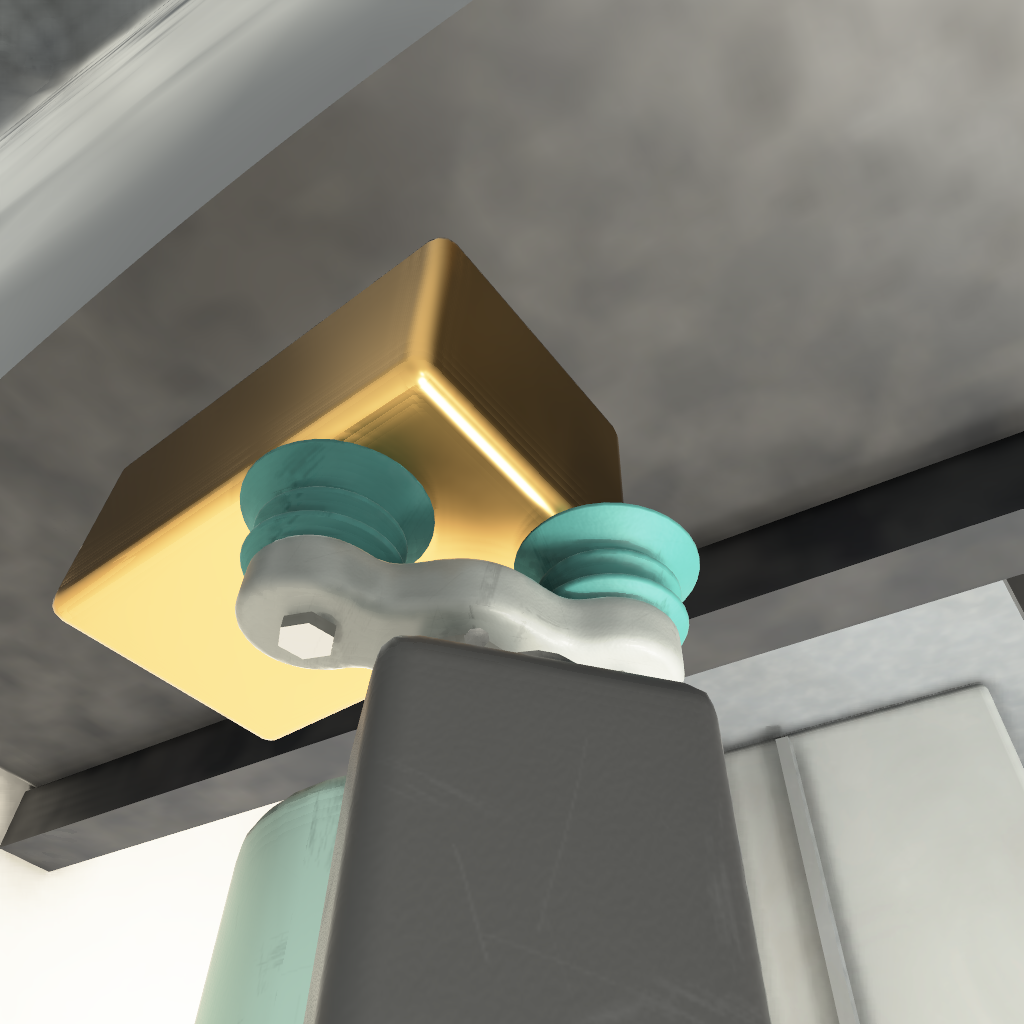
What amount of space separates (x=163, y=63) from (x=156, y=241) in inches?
1.94

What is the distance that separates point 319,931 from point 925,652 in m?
2.144

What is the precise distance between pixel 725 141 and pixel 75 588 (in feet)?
0.788

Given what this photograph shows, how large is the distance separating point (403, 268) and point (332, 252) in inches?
6.94

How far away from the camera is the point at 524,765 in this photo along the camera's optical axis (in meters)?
0.069

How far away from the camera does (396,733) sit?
69 mm

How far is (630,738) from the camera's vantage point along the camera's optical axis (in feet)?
0.242

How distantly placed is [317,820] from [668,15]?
0.260 metres

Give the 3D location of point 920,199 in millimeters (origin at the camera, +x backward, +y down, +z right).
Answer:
(-301, -108, 141)

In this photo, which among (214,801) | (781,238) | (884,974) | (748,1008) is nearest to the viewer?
(748,1008)

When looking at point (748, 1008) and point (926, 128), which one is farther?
point (926, 128)

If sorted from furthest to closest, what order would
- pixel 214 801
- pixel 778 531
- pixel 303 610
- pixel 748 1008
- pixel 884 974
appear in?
pixel 884 974
pixel 214 801
pixel 778 531
pixel 303 610
pixel 748 1008

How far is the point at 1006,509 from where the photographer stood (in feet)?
1.144

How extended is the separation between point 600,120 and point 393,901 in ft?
0.907

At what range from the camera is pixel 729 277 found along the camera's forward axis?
0.323m

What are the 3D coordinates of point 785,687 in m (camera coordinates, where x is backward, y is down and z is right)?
(-2.077, 0.418, 0.651)

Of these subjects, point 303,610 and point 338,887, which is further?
point 303,610

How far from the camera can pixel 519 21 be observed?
0.873 feet

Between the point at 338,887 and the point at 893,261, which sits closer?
the point at 338,887

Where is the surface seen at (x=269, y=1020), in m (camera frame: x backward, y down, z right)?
(-0.078, 0.045, -0.022)

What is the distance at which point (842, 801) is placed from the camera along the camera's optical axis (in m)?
2.020

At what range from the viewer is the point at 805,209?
0.305 m

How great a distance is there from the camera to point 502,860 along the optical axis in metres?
0.063
